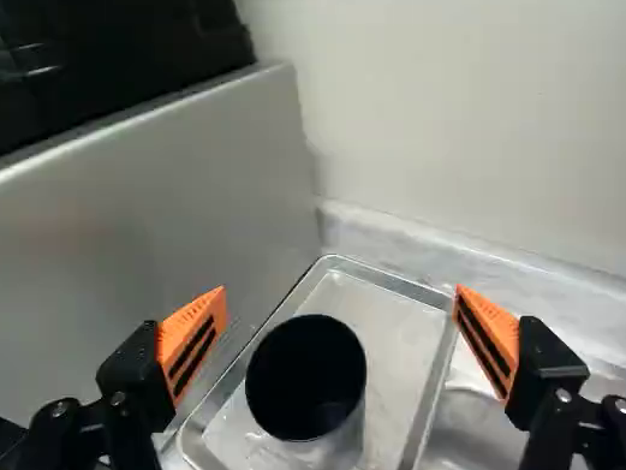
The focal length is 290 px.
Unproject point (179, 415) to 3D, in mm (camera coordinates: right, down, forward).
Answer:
(-142, 194, 324)

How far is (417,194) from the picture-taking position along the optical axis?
0.400 metres

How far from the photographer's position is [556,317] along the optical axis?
35.6cm

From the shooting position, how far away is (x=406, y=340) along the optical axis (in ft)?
1.277

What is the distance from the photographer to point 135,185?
0.213 meters

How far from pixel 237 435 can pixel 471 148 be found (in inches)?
16.78

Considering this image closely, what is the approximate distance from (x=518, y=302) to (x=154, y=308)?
0.435 metres

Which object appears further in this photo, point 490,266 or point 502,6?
point 490,266

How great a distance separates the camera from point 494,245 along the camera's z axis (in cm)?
37.4

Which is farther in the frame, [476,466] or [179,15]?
[476,466]

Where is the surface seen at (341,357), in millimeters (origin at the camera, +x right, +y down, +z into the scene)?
(26, 107, 253)

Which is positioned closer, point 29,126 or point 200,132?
point 29,126

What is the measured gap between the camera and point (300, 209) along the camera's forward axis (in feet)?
1.325

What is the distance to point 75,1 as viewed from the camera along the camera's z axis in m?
0.182

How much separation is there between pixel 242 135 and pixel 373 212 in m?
0.252

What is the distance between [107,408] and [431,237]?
392 mm

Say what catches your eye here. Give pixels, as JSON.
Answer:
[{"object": "cup", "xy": [327, 446]}]

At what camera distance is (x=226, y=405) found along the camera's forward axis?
0.361m
